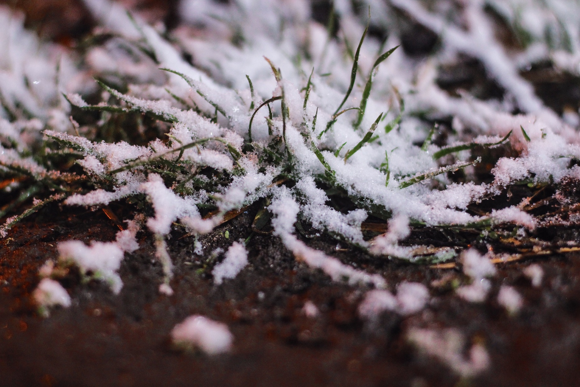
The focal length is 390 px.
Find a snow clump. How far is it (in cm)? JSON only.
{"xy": [450, 350], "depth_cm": 8.3}
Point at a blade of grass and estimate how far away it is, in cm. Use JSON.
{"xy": [353, 71], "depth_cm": 13.3}
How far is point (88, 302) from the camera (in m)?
0.100
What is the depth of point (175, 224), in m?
0.121
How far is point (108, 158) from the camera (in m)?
0.128
